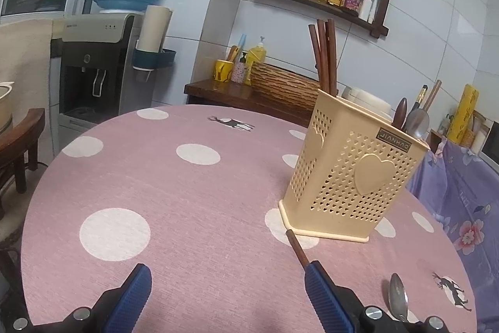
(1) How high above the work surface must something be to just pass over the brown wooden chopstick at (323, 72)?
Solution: It reaches 225 mm.
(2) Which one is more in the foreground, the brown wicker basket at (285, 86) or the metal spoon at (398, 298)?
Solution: The nearer one is the metal spoon.
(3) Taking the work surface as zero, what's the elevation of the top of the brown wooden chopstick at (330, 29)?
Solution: It reaches 231 mm.
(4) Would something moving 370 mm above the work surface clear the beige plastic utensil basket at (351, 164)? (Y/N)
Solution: Y
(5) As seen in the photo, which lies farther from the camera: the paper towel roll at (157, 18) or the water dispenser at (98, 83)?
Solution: The water dispenser is further away.
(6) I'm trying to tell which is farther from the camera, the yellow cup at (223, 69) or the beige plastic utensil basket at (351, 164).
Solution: The yellow cup, it's more distant.
